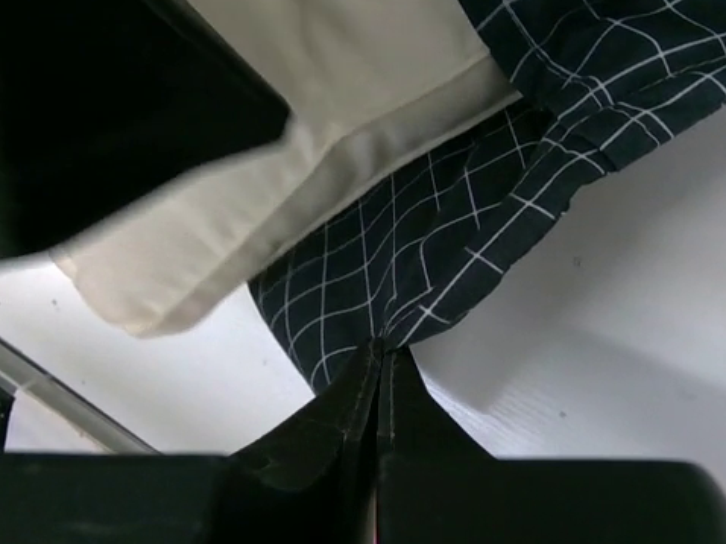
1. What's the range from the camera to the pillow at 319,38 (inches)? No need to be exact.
7 in.
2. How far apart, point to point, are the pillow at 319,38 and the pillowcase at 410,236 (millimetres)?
65 mm.
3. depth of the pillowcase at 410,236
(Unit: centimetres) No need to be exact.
19 cm.
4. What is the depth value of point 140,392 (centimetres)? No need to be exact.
35 cm.
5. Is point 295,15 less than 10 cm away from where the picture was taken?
No.
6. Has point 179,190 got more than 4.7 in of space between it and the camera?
Yes.
